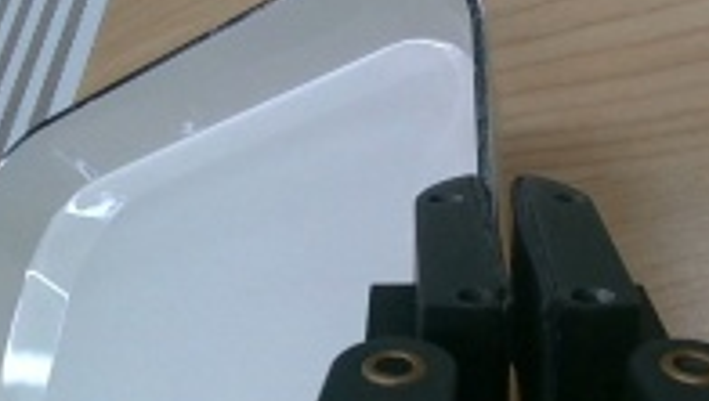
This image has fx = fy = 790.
* **pixel (x=598, y=142) camera range:** 15 cm
* **pixel (x=501, y=341) ↔ pixel (x=153, y=5) distance:** 24 cm
* **camera proximity pixel (x=652, y=164) vs pixel (x=124, y=319):** Pixel (x=652, y=164)
* **range to pixel (x=88, y=218):** 23 cm
* **pixel (x=352, y=265) depth estimate:** 16 cm
* **far object pixel (x=501, y=341) vs pixel (x=153, y=5):** Pixel (x=153, y=5)
* **straight-line distance pixel (x=598, y=142) to pixel (x=88, y=218):** 14 cm
